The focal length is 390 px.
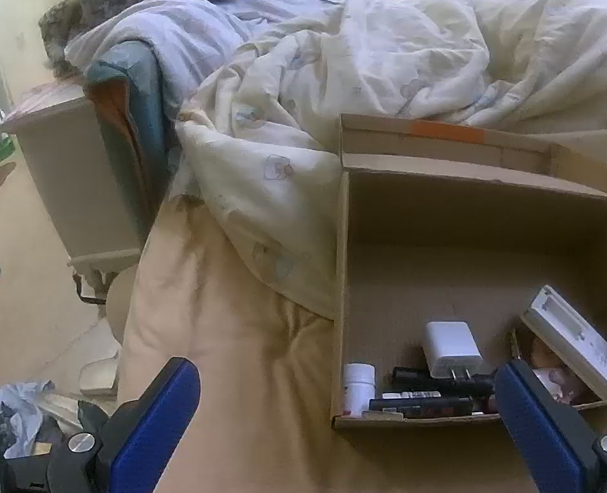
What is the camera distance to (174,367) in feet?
0.344

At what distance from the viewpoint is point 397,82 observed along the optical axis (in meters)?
0.463

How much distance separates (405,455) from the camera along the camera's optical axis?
0.267 m

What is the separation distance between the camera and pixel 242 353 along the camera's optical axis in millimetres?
349

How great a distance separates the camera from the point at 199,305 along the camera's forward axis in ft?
1.295

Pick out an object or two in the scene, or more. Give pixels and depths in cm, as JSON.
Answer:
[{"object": "small white bottle", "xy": [359, 381], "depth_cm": 29.1}]

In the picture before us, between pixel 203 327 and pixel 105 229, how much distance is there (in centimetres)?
67.2

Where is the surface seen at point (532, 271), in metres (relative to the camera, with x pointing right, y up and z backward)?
(0.239, -0.027, -0.360)

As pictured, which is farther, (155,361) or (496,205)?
(155,361)

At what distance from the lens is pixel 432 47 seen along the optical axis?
0.514m

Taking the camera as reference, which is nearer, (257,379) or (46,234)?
(257,379)

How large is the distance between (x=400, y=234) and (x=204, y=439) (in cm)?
25.6

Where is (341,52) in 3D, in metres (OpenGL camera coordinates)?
(0.045, 0.261, -0.480)

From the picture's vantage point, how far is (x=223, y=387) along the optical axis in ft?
1.060

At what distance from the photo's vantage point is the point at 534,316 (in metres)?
0.289

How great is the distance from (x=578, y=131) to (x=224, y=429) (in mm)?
572

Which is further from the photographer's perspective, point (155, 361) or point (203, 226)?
point (203, 226)

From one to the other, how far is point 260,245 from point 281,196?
0.198 ft
